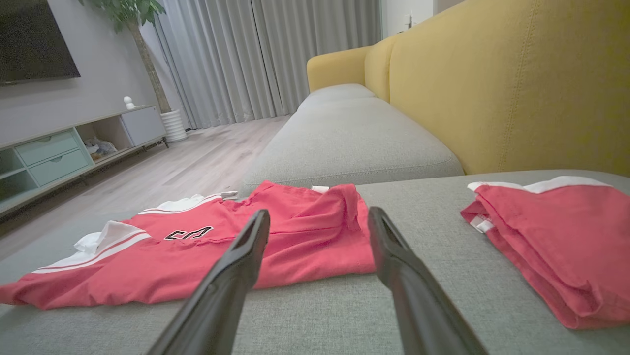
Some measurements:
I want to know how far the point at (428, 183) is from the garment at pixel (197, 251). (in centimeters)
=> 34.3
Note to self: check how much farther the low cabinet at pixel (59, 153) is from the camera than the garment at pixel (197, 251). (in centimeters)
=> 142.7
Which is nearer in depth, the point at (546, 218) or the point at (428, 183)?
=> point at (546, 218)
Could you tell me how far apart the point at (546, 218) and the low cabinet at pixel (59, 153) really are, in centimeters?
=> 258.0
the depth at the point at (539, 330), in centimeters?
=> 15.7
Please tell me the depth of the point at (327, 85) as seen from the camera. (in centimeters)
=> 264.8
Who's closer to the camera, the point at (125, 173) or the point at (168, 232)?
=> point at (168, 232)
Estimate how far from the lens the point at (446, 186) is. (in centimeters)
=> 36.1
